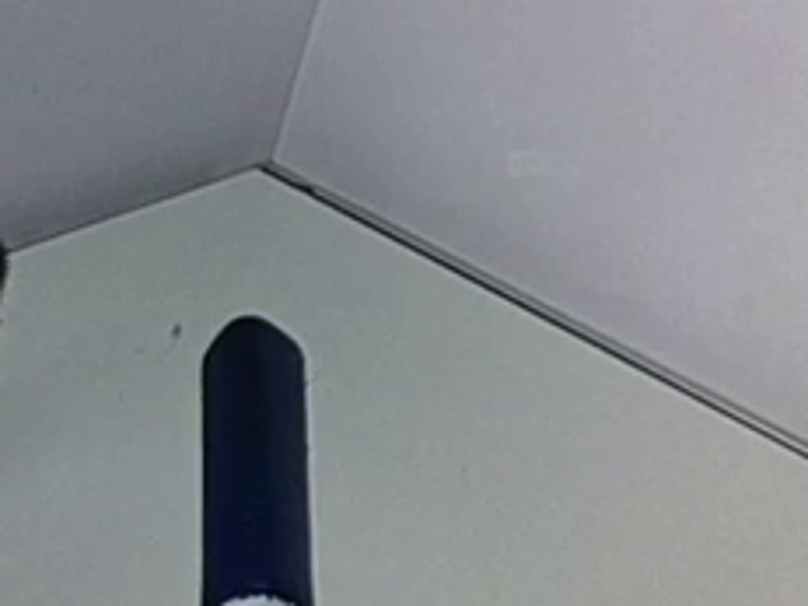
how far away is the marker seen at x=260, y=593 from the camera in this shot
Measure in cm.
10.7cm

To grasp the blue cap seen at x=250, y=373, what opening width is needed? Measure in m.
0.011m

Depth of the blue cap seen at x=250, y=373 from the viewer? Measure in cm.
13.2cm

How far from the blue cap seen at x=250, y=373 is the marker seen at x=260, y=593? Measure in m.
0.031m

